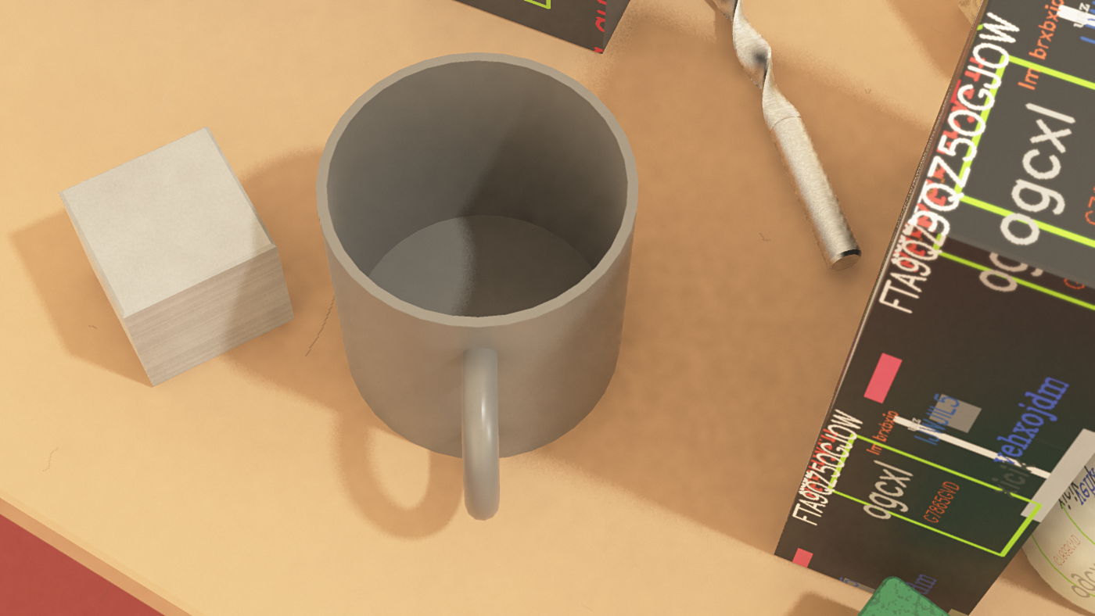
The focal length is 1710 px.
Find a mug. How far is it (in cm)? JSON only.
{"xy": [479, 237], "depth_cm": 57.3}
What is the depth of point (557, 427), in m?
0.535
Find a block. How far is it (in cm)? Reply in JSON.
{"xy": [180, 254], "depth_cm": 51.5}
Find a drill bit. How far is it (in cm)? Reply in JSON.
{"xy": [794, 145], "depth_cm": 58.3}
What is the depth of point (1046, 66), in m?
0.366
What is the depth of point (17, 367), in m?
0.552
